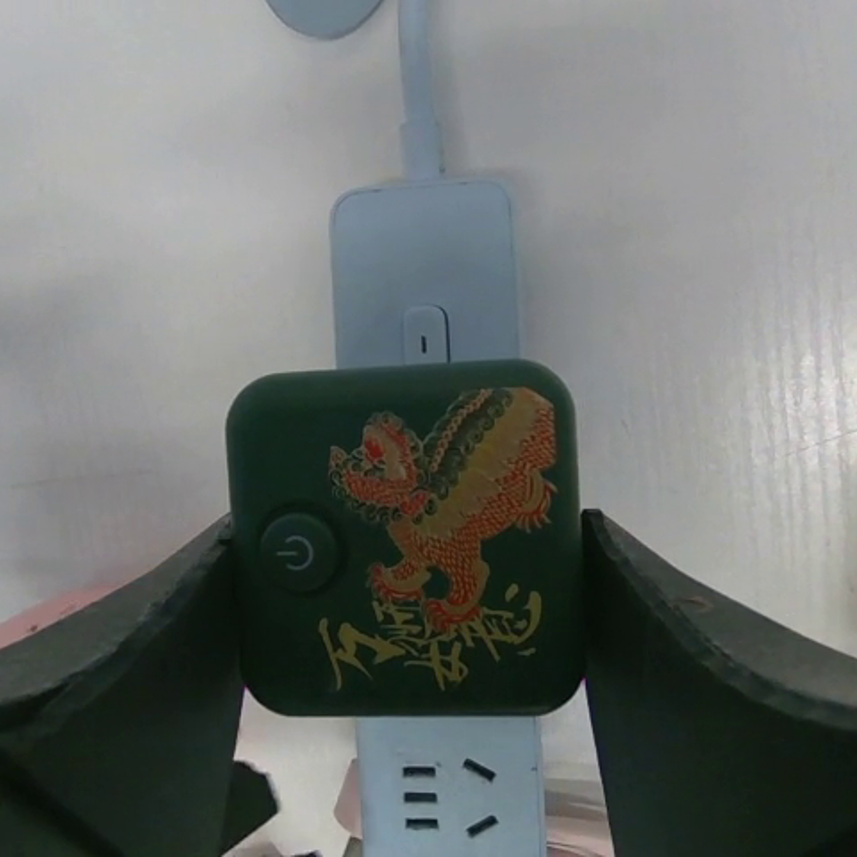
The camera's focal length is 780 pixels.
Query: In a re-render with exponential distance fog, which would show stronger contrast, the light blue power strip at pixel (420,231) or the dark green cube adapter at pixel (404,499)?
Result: The dark green cube adapter
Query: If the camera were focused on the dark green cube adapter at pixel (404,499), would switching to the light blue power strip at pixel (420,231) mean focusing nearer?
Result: No
